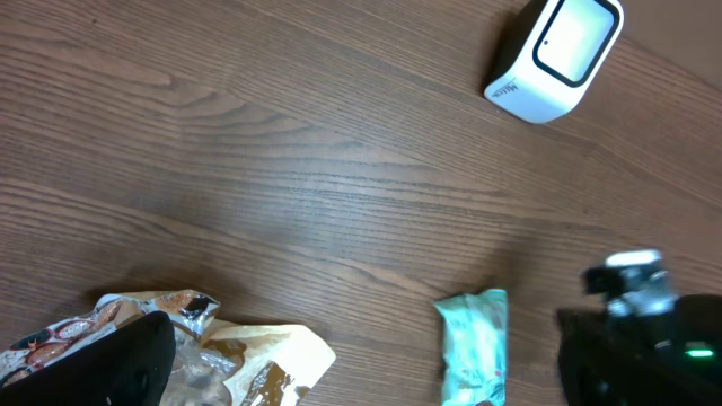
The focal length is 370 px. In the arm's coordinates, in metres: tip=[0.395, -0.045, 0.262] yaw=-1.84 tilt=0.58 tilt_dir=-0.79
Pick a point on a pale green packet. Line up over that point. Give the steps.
Pale green packet: pixel (475, 314)
Spot straight below the gripper: (275, 247)
Error right in the picture ≈ 0.215 m
Error up in the picture ≈ -0.076 m
Picture right, in the arm's axes = (cos(yaw), sin(yaw)) = (cos(-1.84), sin(-1.84)) = (-0.266, -0.964)
Picture up, in the arm's axes = (-sin(yaw), cos(yaw)) = (0.964, -0.266)
Move = error right × picture right + error up × picture up = 0.215 × (-0.266, -0.964) + (-0.076) × (0.964, -0.266) = (-0.130, -0.187) m
New position = tip + move = (0.395, -0.045) + (-0.130, -0.187) = (0.265, -0.232) m
Distance to move = √((-0.130)² + (-0.187)²) = 0.228 m
Already lined up (within 0.02 m)? 0.228 ≥ 0.02, so no
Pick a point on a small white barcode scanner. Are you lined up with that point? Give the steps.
Small white barcode scanner: pixel (562, 33)
Spot straight below the gripper: (275, 247)
Error right in the picture ≈ 0.268 m
Error up in the picture ≈ 0.216 m
Picture right, in the arm's axes = (cos(yaw), sin(yaw)) = (cos(-1.84), sin(-1.84)) = (-0.266, -0.964)
Picture up, in the arm's axes = (-sin(yaw), cos(yaw)) = (0.964, -0.266)
Move = error right × picture right + error up × picture up = 0.268 × (-0.266, -0.964) + 0.216 × (0.964, -0.266) = (0.137, -0.316) m
New position = tip + move = (0.395, -0.045) + (0.137, -0.316) = (0.532, -0.361) m
Distance to move = √(0.137² + (-0.316)²) = 0.344 m
Lined up (within 0.02 m)? 0.344 ≥ 0.02, so no
